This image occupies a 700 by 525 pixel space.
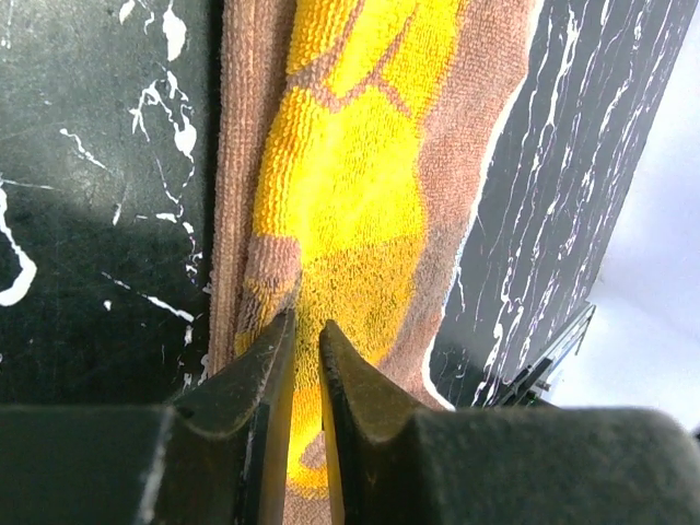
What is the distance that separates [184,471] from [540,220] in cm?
36.7

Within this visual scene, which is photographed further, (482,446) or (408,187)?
(408,187)

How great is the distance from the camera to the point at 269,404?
0.287 feet

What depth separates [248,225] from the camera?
122 millimetres

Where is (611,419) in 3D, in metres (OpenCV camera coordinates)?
(0.018, 0.011, 0.035)

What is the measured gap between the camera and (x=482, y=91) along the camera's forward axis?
7.10 inches

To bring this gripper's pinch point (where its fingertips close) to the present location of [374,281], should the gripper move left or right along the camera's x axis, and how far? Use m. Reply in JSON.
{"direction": "right", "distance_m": 0.023}

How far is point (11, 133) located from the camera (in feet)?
0.261

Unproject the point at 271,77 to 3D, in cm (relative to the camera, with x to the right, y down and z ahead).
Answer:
(-1.9, -4.4, 11.2)

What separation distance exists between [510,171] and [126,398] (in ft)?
0.783

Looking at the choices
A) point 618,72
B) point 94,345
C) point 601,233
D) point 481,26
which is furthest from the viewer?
point 601,233

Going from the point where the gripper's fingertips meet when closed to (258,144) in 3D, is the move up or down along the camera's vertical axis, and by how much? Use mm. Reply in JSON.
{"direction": "up", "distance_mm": 49}

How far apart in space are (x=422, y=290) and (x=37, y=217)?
0.145 metres

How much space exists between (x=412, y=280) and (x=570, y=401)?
75.7cm

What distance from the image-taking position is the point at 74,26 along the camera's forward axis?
8.2 centimetres

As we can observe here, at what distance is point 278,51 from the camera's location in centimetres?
11.1

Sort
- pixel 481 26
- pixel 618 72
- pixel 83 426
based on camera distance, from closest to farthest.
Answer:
pixel 83 426
pixel 481 26
pixel 618 72

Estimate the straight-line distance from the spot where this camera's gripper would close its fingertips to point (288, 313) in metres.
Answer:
0.015

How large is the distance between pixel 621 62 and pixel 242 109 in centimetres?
39.1

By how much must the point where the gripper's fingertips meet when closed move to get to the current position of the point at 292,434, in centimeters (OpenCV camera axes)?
(-0.6, 4.1, 1.7)

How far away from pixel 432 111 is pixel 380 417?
0.386 feet

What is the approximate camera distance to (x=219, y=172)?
11.5cm

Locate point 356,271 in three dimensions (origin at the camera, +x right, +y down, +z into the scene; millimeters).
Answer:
(2, 3, 160)

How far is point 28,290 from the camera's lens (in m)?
0.091

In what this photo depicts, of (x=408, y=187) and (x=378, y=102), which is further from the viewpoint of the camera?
(x=408, y=187)

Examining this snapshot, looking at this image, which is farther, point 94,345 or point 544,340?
point 544,340

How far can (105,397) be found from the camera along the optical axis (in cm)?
11.4
